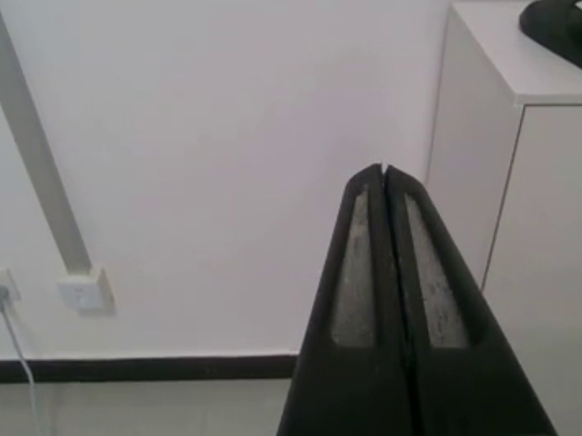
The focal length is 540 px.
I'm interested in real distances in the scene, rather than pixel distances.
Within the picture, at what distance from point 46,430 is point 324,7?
0.884 meters

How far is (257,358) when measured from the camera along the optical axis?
1.008 m

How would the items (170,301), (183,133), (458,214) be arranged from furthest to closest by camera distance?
(170,301) > (183,133) > (458,214)

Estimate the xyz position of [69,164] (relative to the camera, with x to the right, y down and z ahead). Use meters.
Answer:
(-0.312, -0.077, 0.776)

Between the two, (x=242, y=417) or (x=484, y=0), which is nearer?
(x=484, y=0)

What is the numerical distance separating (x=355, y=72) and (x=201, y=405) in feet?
2.242

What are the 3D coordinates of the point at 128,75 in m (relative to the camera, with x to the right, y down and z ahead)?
(-0.208, -0.183, 0.695)

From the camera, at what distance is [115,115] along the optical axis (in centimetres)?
72.8

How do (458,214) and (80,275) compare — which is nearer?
(458,214)

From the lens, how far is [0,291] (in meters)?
0.929

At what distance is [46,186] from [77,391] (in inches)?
18.32

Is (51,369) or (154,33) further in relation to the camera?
(51,369)

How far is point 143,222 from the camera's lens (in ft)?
2.739

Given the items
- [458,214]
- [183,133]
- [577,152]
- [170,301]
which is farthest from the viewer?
[170,301]

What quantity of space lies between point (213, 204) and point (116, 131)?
6.68 inches

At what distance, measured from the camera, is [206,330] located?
978mm

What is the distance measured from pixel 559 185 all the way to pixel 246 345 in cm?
69.4

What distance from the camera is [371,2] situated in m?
0.630

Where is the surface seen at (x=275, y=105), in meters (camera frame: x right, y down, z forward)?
(-0.020, -0.151, 0.712)

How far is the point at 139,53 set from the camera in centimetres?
67.7

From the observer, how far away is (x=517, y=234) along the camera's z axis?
0.477 metres

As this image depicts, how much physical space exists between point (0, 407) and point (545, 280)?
39.19 inches

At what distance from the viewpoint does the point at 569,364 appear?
613mm
